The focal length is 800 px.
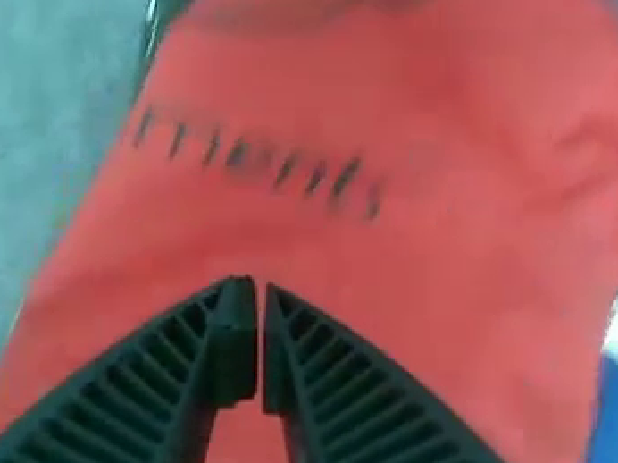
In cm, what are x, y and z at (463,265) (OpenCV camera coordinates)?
(3.9, 0.8, 20.3)

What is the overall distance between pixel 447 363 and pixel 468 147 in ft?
0.179

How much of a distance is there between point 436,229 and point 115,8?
4.56 inches

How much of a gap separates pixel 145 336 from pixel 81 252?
9.0cm

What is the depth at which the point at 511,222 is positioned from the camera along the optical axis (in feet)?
0.671

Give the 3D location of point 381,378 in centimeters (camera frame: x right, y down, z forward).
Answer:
(1.0, 2.0, 11.0)

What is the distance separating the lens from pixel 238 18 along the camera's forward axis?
0.676ft

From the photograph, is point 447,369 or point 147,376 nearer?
point 147,376

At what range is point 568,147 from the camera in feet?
0.674

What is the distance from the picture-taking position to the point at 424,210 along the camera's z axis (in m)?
0.204

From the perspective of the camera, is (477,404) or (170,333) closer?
(170,333)

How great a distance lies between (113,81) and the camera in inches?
9.32

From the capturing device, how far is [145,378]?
111 millimetres

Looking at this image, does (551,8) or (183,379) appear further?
(551,8)

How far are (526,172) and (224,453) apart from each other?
0.101 m

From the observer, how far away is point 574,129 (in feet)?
0.673

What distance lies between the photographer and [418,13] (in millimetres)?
206

